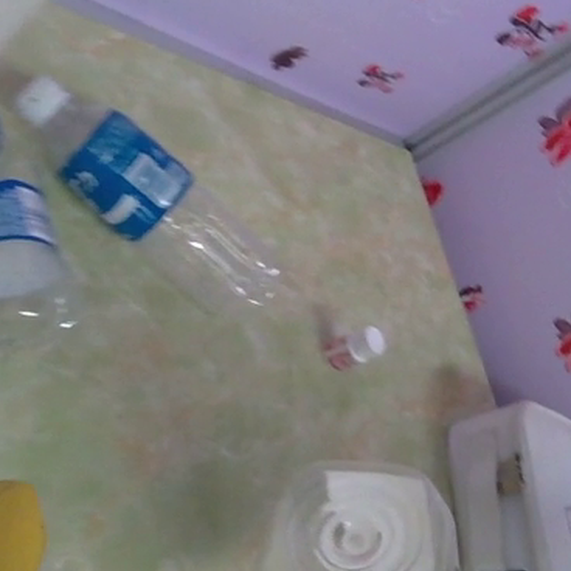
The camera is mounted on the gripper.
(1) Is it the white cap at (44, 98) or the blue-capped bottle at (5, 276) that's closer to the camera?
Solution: The blue-capped bottle is in front.
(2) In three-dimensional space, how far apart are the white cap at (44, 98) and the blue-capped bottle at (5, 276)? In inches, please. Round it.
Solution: I get 5 in.
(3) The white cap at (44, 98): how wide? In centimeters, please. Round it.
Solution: Roughly 3 cm.
